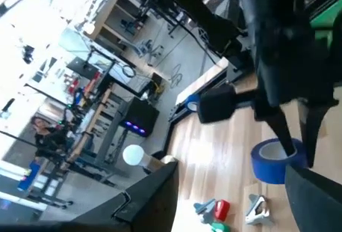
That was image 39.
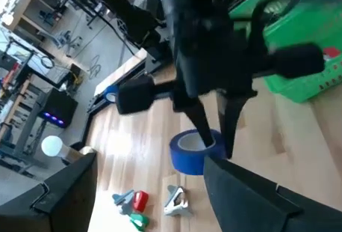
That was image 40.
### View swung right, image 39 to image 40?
yes

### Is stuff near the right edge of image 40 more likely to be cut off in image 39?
yes

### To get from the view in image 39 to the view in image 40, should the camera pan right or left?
right

